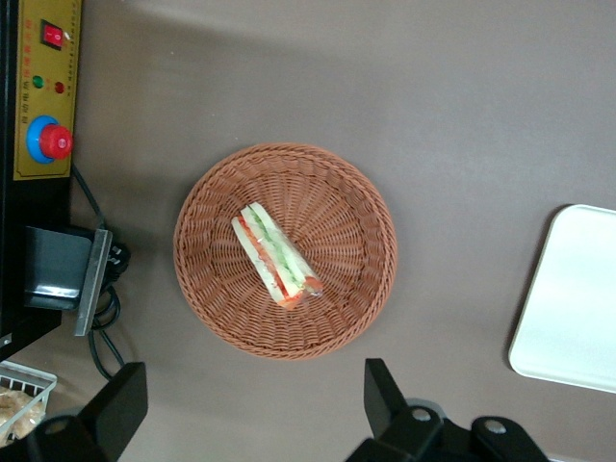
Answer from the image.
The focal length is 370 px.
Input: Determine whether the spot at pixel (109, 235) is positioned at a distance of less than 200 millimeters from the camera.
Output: no
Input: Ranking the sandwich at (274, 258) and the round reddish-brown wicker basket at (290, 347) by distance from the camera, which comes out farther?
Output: The more distant is the round reddish-brown wicker basket.
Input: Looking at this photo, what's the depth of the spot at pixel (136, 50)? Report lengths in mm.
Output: Depth: 498 millimeters.
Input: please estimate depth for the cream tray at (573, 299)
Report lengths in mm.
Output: The camera is 540 millimeters from the cream tray at (573, 299).
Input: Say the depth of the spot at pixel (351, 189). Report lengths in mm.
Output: The spot at pixel (351, 189) sits about 483 millimeters away.
